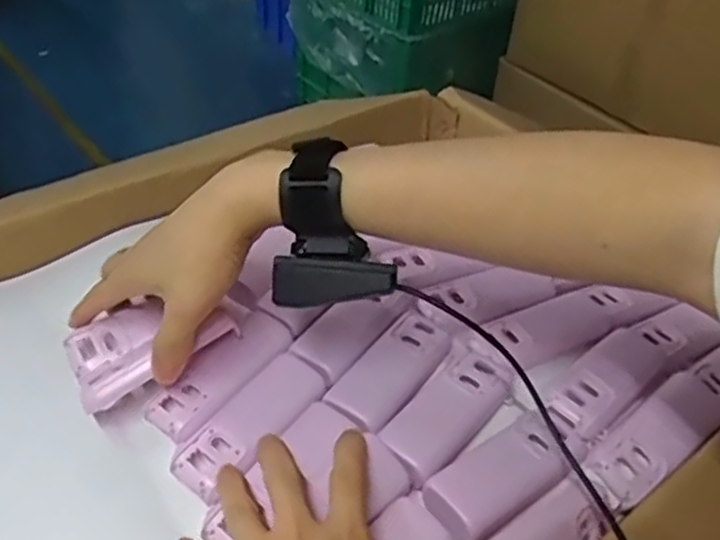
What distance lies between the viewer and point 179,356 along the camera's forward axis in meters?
0.429

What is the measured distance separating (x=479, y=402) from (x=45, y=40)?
209.8 cm

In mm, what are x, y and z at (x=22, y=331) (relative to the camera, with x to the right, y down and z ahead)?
(-246, 45, 515)

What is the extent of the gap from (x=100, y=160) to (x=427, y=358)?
1584 mm

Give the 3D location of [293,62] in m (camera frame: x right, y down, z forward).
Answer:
(-0.197, -0.609, 2.107)

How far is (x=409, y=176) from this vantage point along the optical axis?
1.209 feet

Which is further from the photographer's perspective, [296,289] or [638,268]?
[296,289]

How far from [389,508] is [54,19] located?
235.1cm

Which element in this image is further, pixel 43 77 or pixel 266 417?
pixel 43 77

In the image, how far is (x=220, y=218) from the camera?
1.306ft

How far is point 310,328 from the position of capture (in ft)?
1.626

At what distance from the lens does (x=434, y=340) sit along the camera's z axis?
1.636 ft

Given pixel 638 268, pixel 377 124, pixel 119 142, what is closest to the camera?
pixel 638 268

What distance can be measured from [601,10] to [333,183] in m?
1.195

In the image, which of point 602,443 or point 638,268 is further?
point 602,443

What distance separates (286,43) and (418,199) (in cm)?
193.2

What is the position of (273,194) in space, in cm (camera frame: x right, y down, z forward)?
(-4.7, -4.1, 39.1)

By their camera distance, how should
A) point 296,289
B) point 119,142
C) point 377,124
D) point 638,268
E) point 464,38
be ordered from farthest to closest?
point 119,142, point 464,38, point 377,124, point 296,289, point 638,268

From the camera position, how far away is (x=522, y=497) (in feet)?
1.368

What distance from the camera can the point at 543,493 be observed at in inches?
16.58

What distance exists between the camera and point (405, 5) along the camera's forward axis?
5.102 ft

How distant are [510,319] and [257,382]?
0.184 meters

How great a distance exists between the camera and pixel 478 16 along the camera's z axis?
1.619 m
